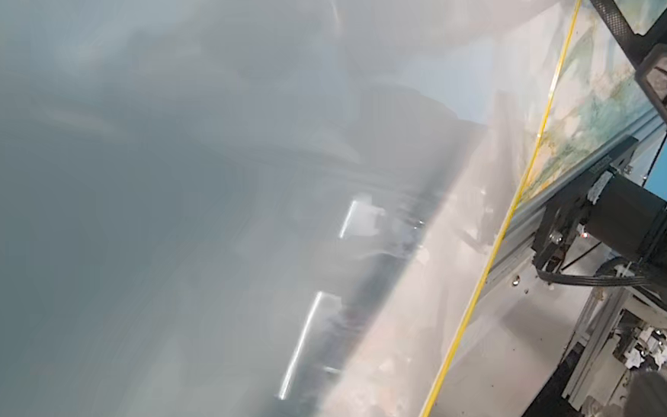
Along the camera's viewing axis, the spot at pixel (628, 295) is 459 millimeters out.
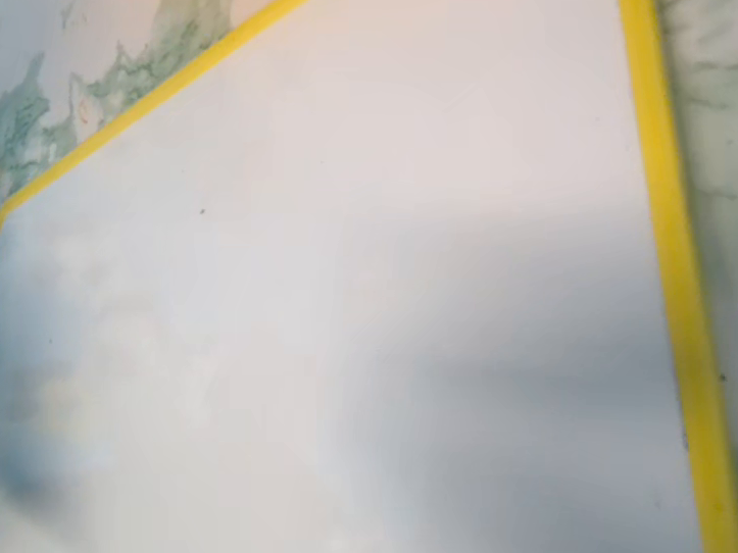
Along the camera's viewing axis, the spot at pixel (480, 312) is 132 millimeters out.
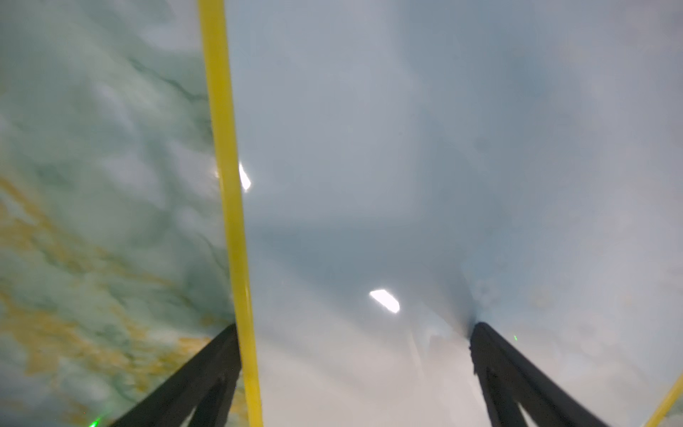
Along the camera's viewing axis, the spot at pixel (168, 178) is 70 millimeters out.
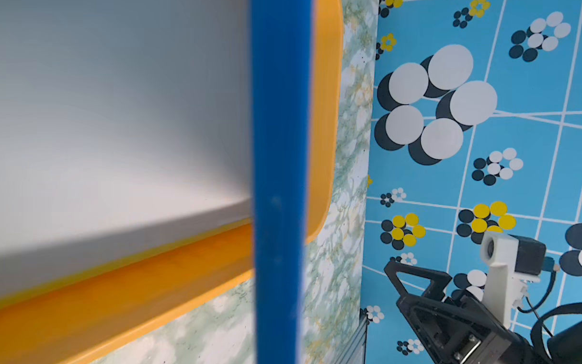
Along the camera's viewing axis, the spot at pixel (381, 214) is 784 millimeters out.
